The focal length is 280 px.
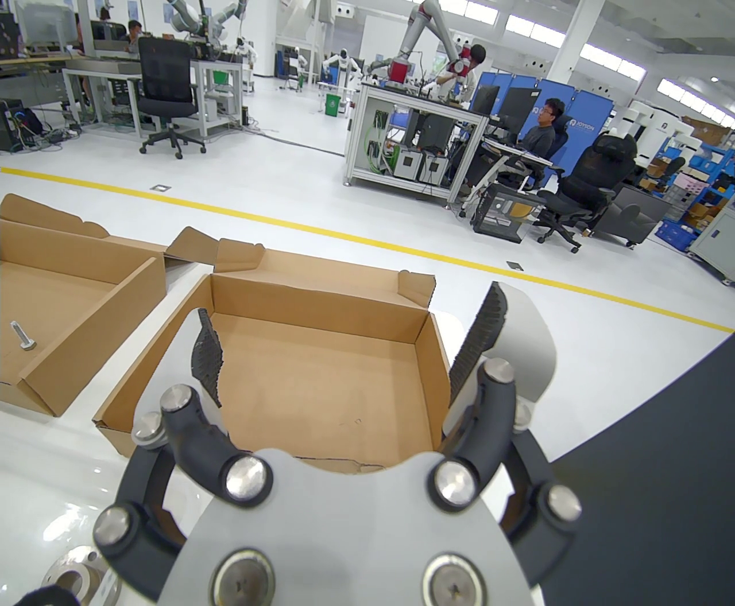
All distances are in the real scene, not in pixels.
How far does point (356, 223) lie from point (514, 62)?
6376 mm

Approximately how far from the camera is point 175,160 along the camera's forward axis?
2.599m

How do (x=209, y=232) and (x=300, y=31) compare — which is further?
(x=300, y=31)

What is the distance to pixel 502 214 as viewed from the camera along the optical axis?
251.5 centimetres

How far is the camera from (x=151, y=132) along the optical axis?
3065 millimetres

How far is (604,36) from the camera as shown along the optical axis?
4.632 m

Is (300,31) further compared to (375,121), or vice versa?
(300,31)

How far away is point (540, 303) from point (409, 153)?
5.875ft

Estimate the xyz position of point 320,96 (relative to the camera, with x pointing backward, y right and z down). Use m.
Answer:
(-6.039, -0.665, -4.469)

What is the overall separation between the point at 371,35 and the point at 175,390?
7728mm

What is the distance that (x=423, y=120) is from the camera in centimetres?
279.7

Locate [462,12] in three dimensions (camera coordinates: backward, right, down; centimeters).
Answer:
(-507.2, 230.4, -571.8)

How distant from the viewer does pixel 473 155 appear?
2608 mm

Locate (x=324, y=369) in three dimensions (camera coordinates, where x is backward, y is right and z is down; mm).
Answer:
(-366, -36, 100)

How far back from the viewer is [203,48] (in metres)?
2.968

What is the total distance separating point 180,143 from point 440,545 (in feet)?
12.856

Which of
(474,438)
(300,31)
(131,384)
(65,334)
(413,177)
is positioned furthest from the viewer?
(300,31)

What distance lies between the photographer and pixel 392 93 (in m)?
2.307

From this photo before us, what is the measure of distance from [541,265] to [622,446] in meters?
2.140

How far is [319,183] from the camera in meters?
2.707

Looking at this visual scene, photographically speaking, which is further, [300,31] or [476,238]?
[300,31]

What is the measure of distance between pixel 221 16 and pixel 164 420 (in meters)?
5.197

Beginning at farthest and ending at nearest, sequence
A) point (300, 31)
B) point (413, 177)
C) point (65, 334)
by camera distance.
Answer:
1. point (300, 31)
2. point (413, 177)
3. point (65, 334)
